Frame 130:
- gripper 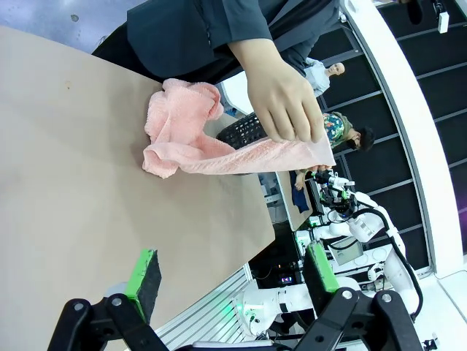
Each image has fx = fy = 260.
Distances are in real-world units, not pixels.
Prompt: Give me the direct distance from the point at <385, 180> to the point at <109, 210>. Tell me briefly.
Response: roughly 16.1 ft

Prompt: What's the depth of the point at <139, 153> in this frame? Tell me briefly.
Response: About 1.9 ft.

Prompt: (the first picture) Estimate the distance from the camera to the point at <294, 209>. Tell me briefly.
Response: 7.4 ft.

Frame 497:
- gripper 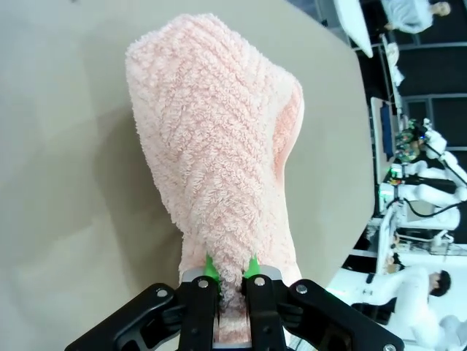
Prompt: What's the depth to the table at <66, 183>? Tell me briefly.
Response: Maybe 0.5 ft.

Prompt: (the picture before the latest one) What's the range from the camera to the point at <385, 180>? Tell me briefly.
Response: Maybe 14.1 ft.

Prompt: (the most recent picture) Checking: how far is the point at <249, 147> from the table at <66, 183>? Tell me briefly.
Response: It's about 0.4 ft.

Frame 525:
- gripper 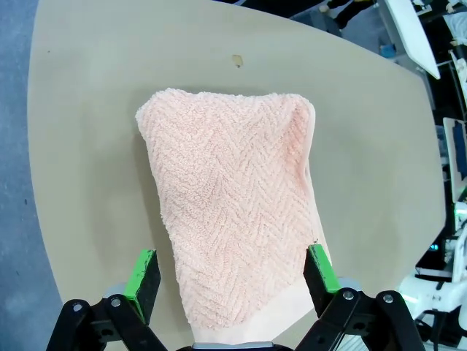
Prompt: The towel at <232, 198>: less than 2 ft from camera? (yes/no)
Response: yes

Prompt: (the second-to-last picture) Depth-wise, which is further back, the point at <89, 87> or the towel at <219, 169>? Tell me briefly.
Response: The point at <89, 87> is further.

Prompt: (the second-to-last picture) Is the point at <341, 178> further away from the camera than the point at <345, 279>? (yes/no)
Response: no

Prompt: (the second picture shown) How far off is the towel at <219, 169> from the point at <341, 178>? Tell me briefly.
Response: Straight line: 1.8 ft.

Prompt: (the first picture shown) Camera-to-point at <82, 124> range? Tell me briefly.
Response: It's about 1.4 ft away.

